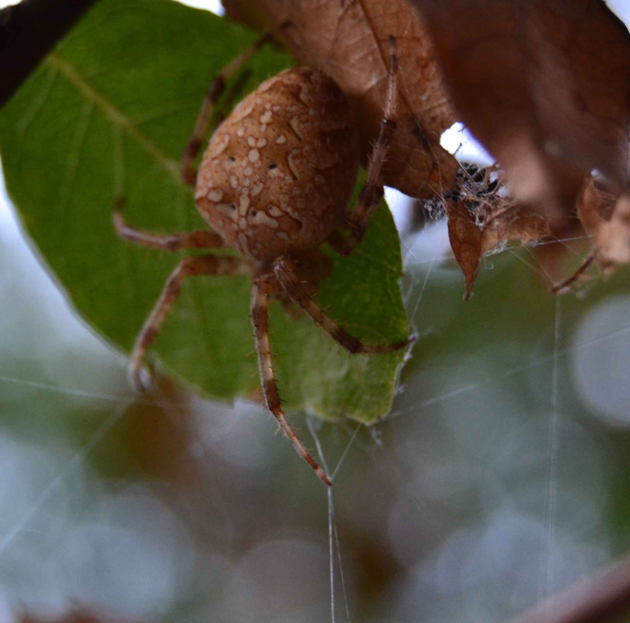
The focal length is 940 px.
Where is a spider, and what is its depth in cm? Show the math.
Position in the image: (275, 203)
Opposite edges: (268, 408), (309, 68)
Apparent span = √((309 - 268)² + (408 - 68)²) = 342 px
True span ≈ 2.2 cm
Distance from the camera = focal length × true span / apparent span = 940 × 2.2 / 342 = 6.0 cm
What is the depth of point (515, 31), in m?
0.038
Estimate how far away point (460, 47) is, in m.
0.038
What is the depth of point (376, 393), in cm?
5.7
